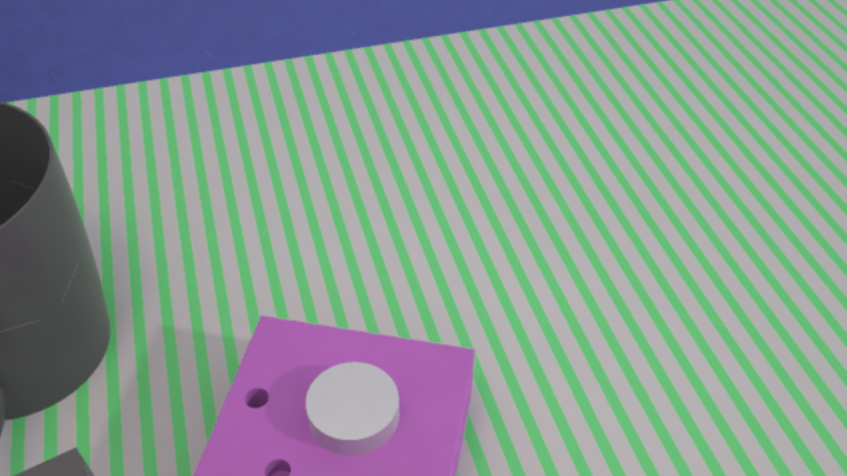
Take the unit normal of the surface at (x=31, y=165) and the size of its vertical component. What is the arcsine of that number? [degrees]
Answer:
Roughly 3°
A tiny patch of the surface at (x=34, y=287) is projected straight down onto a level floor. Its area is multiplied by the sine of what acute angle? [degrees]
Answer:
Roughly 3°
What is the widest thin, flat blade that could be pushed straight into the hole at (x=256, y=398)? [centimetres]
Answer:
Roughly 0.8 centimetres
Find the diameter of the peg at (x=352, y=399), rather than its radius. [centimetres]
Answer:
Roughly 3.1 centimetres
